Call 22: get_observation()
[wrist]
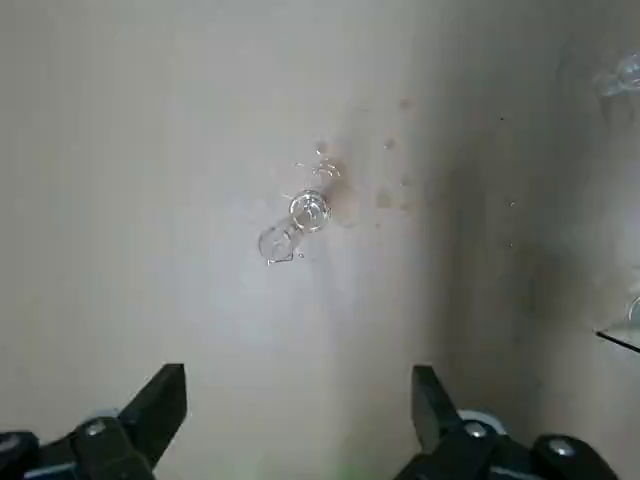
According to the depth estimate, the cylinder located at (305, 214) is 561 millimeters from the camera.
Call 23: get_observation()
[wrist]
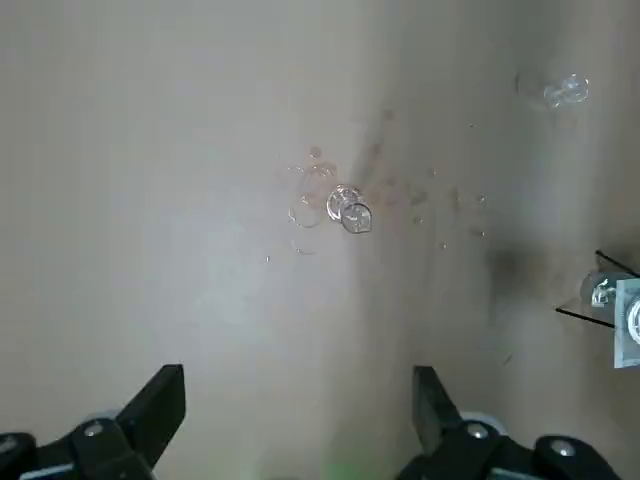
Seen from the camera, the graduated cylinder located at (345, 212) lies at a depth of 614 millimeters.
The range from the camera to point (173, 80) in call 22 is 538 millimeters.
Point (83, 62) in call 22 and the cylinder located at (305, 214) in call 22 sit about 380 millimeters from each other.
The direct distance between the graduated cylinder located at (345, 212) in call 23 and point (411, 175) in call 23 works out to 118 millimeters.
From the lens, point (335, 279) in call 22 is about 578 millimeters away.
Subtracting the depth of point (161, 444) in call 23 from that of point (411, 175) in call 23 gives 488 millimeters.
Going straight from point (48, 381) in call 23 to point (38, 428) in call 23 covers 93 millimeters.
